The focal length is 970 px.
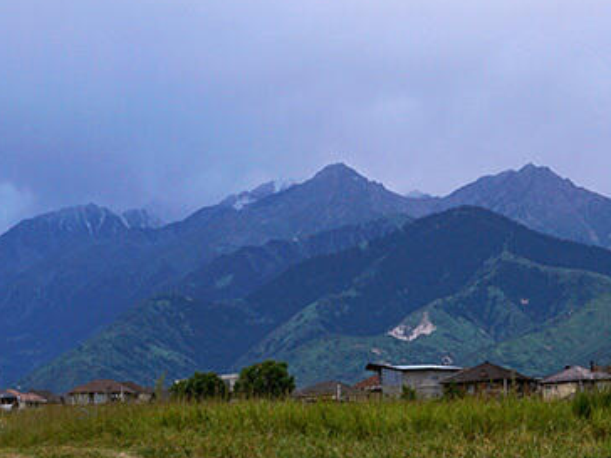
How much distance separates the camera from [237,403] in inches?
978

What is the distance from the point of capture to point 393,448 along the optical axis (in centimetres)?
1535

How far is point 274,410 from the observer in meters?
22.2

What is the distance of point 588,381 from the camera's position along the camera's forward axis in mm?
23904

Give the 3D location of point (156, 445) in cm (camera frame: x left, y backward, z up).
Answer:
(317, -2019, -463)

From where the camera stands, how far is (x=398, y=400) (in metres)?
22.9

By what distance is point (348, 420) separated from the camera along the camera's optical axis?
19740 mm

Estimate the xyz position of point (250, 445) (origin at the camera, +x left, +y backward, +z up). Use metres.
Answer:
(0.96, -16.71, -3.80)

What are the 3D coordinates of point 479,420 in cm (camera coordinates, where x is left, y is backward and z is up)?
(-325, -1853, -365)

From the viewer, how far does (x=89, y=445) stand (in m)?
24.6

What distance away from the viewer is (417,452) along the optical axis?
14.8 metres

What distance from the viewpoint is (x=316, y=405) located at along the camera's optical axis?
22.1 meters
